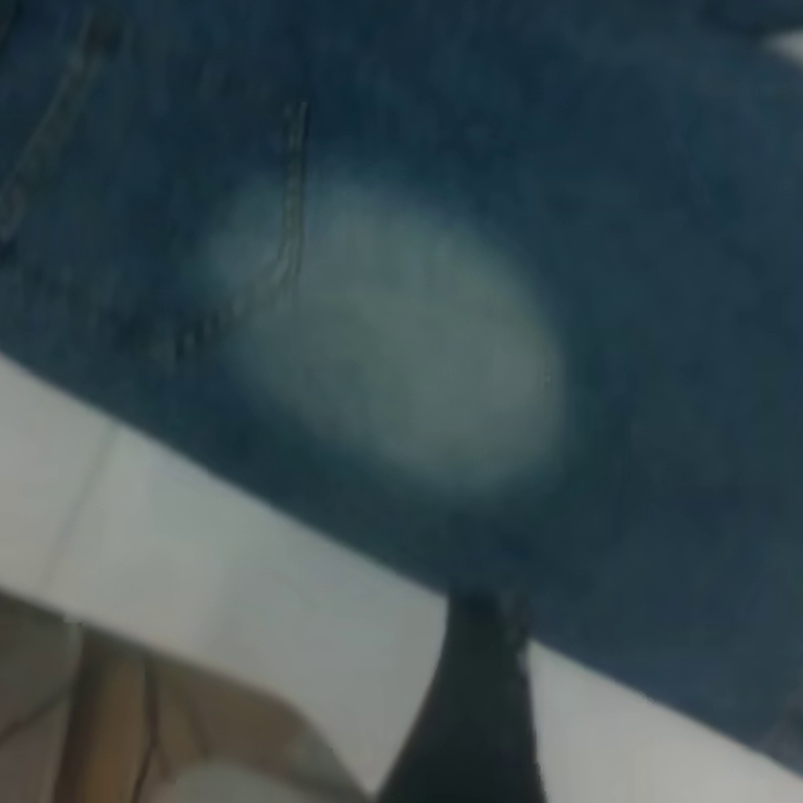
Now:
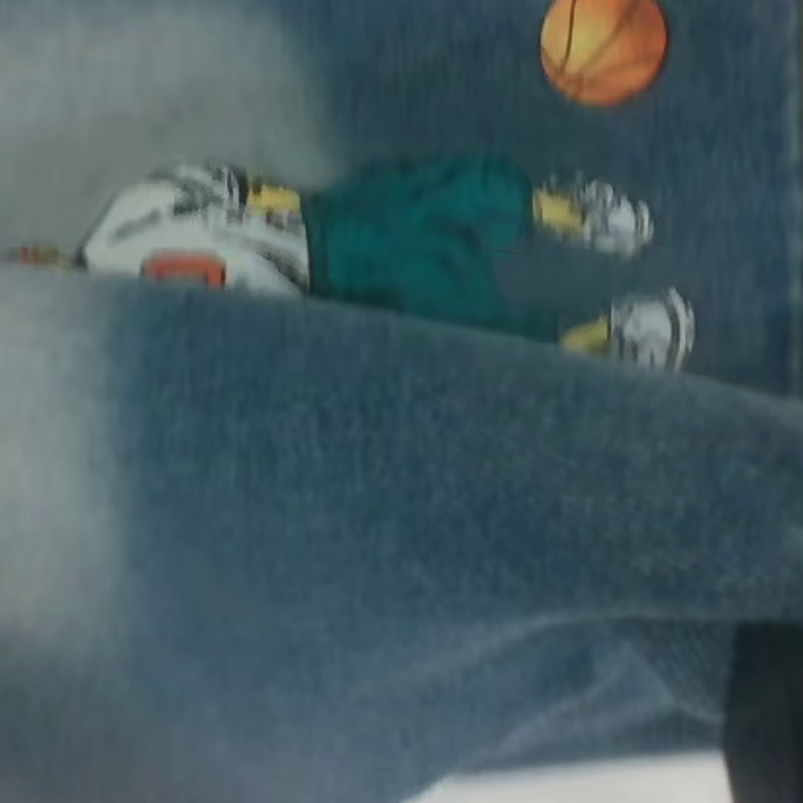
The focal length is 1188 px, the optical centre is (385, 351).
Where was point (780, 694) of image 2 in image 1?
on the gripper
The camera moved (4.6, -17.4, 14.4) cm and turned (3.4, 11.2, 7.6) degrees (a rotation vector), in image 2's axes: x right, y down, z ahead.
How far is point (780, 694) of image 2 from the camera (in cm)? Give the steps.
Same point in image 1: it moves with the camera, so can't triangulate
Estimated depth: about 10.4 cm
